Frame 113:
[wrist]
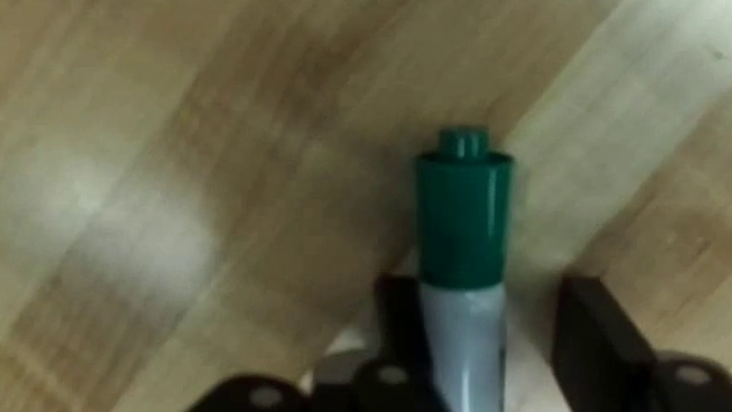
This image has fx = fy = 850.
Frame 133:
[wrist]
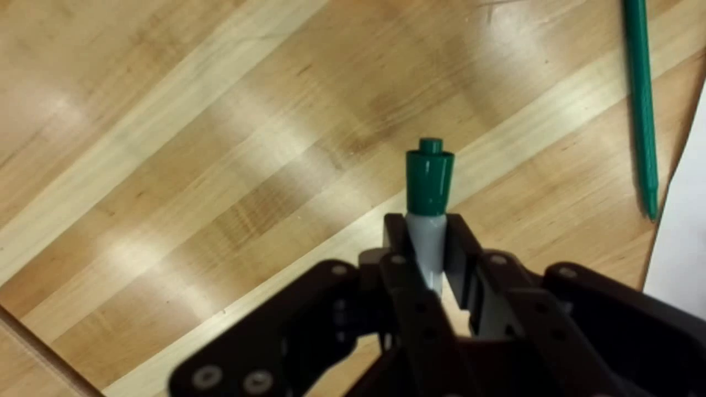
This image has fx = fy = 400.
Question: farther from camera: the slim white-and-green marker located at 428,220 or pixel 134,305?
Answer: pixel 134,305

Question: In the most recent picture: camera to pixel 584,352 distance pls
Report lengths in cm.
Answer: 8.0

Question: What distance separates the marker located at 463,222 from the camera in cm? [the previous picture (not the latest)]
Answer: 15.0

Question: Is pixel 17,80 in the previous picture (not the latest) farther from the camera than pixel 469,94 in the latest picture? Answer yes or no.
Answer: No

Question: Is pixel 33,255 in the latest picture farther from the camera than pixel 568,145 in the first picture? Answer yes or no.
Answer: Yes

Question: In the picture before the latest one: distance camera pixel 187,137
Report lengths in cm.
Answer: 16.3

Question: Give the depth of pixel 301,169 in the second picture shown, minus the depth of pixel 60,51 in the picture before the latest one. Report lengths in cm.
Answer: 8.2

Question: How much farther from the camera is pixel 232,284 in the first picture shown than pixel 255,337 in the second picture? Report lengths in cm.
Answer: 8.0

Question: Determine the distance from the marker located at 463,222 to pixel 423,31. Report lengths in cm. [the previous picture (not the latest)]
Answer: 3.8

